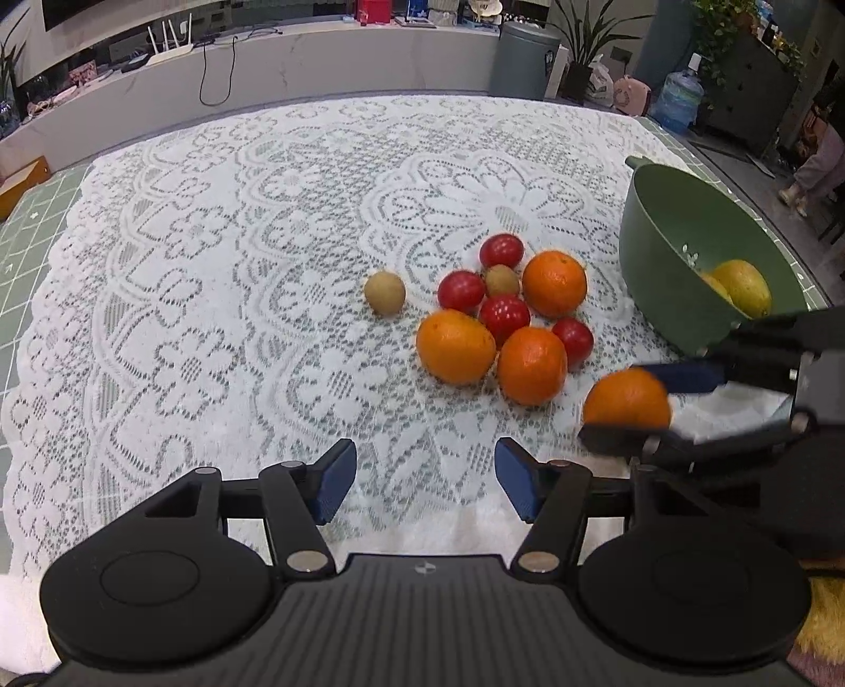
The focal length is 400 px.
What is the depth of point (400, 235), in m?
0.296
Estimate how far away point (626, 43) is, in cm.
161.0
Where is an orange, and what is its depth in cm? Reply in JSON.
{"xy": [532, 359], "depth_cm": 20.3}
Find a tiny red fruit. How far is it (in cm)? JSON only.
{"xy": [576, 337], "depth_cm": 23.1}
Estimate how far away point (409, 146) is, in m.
0.383
